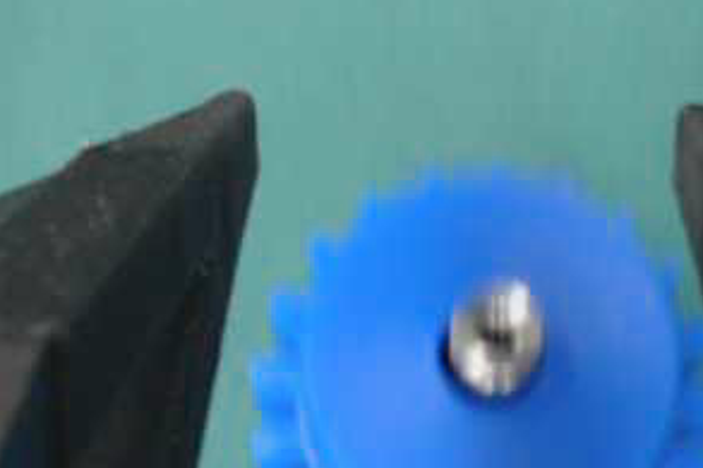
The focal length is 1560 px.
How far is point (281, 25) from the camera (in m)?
0.27
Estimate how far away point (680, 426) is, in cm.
20.7
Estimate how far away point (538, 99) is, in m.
0.26
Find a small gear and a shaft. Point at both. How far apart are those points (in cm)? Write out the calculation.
Small gear: pixel (485, 404), depth ≈ 19.5 cm
Shaft: pixel (497, 334), depth ≈ 19.6 cm
Offset across the image ≈ 0.9 cm
Depth offset = 19.6 − 19.5 = 0.1 cm
Total distance = √(offset across the image² + depth offset²) = √(0.9² + 0.1²) = 0.9 cm
